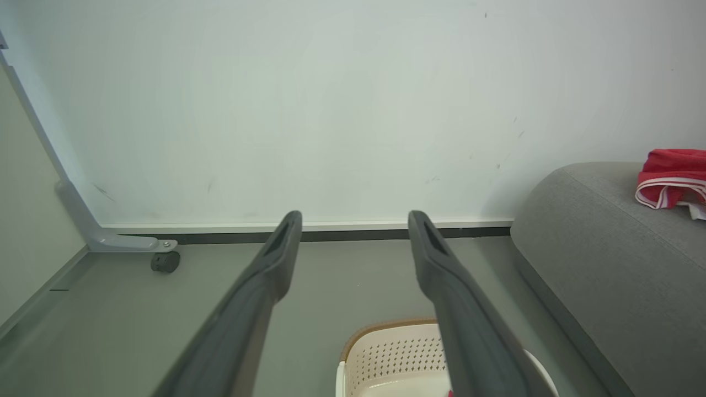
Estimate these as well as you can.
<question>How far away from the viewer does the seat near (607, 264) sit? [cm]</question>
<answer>46.3 cm</answer>
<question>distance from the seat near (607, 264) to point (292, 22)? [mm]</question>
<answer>736 mm</answer>
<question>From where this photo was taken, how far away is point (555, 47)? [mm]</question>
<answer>575 mm</answer>
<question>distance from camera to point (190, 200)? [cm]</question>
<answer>67.6 cm</answer>
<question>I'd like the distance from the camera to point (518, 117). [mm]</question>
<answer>659 mm</answer>
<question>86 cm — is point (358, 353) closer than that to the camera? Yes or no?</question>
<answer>yes</answer>
